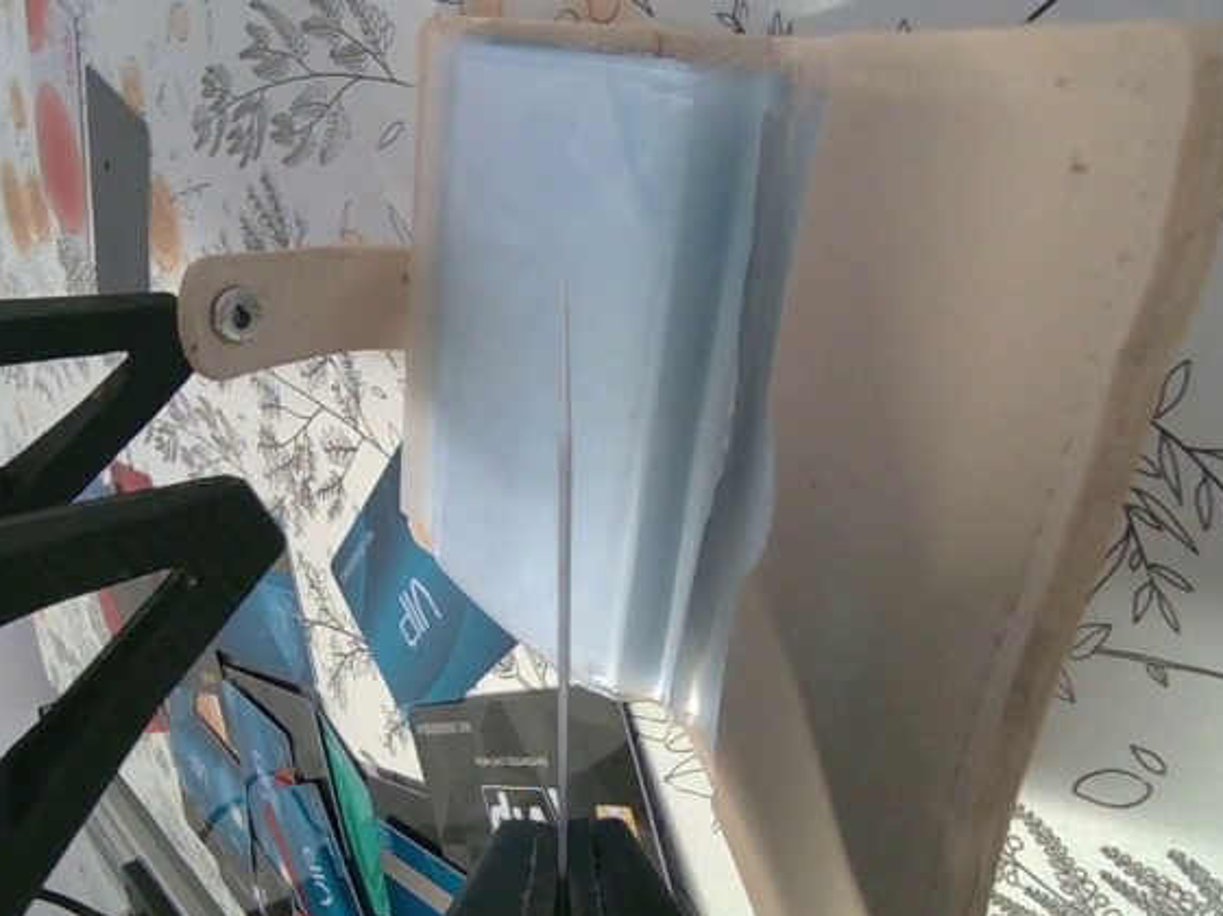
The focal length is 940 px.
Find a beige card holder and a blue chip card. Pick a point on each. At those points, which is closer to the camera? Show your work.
Beige card holder: pixel (1025, 147), depth ≈ 8.0 cm
Blue chip card: pixel (441, 644), depth ≈ 22.2 cm
Comparison: 8.0 < 22.2
Closer to the camera: beige card holder
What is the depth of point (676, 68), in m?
0.119
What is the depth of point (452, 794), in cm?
23.2
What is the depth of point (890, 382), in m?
0.094
